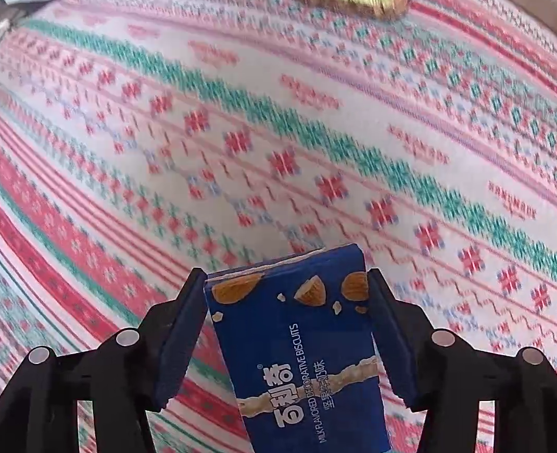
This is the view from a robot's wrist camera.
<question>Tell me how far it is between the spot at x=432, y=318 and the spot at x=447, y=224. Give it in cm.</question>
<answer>5.3cm.</answer>
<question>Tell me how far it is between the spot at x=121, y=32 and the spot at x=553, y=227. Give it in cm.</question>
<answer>36.3cm.</answer>
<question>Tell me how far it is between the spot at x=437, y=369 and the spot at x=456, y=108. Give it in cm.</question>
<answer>17.7cm.</answer>
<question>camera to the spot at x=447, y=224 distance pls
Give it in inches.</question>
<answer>6.4in.</answer>
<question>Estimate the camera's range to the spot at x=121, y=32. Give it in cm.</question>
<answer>20.9cm.</answer>
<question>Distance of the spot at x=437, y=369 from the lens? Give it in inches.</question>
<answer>2.8in.</answer>
